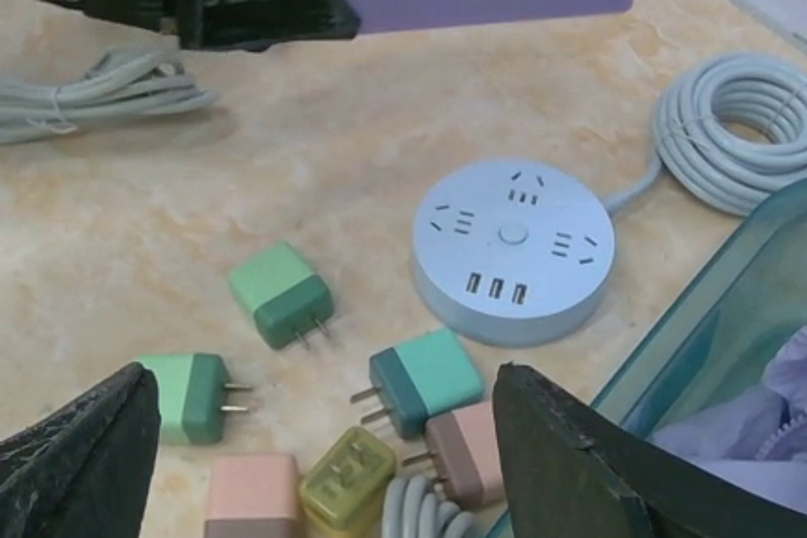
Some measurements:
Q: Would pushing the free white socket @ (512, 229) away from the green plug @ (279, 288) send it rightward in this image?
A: yes
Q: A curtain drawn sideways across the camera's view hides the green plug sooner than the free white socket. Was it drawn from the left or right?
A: left
